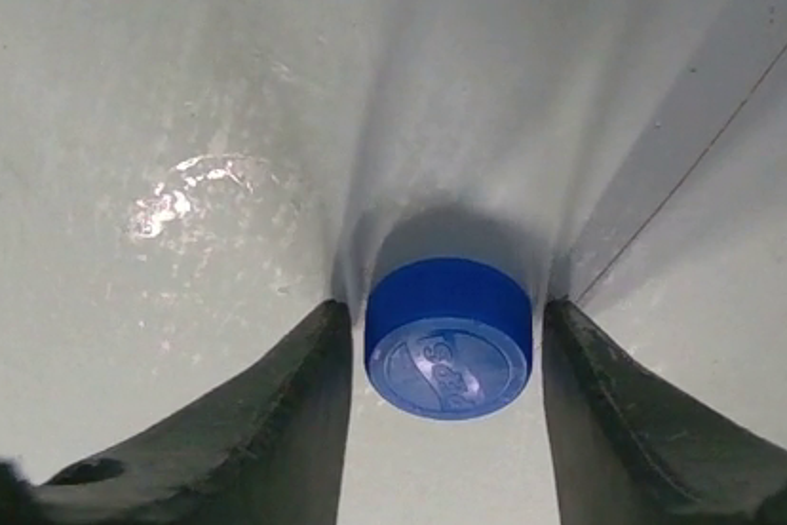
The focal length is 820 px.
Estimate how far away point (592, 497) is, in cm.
8.8
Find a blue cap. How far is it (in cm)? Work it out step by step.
Position in the image: (449, 307)
Endpoints: (365, 339), (531, 339)
Size in the image = 531 - 365 = 166 px
True size ≈ 2.8 cm
Depth = focal length · true size / size in the image = 820 · 2.8 / 166 = 13.8 cm
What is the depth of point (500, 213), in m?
0.135
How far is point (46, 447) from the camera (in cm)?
18.1
